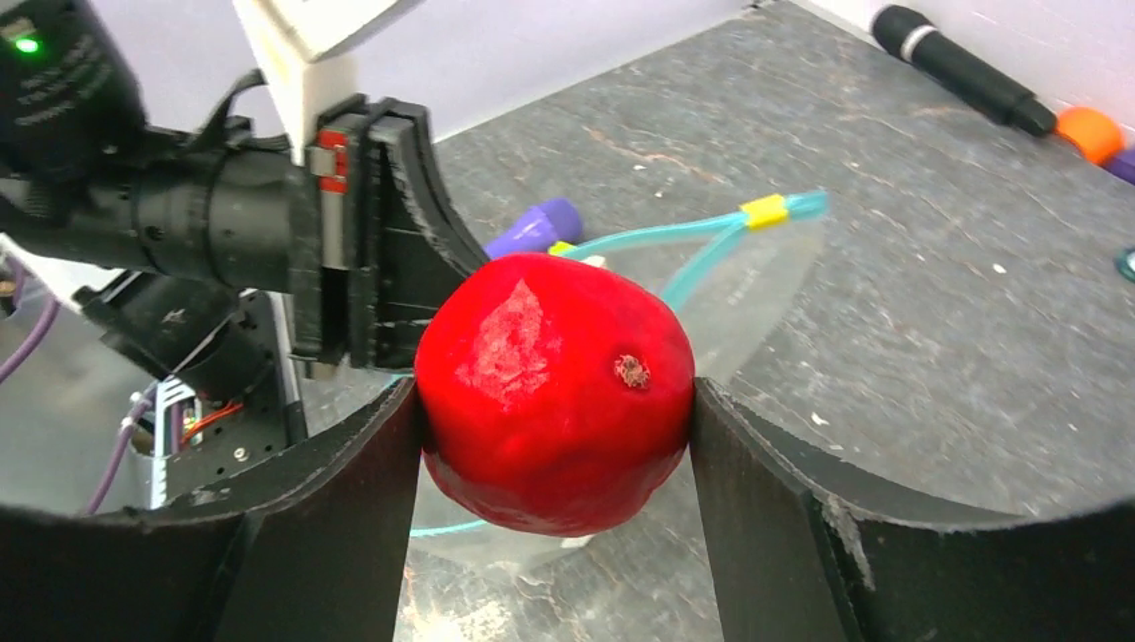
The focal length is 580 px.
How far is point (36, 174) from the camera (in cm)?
18.3
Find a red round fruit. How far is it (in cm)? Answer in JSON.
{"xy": [556, 388], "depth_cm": 11.8}
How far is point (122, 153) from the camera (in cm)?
19.6
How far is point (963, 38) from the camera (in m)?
0.593
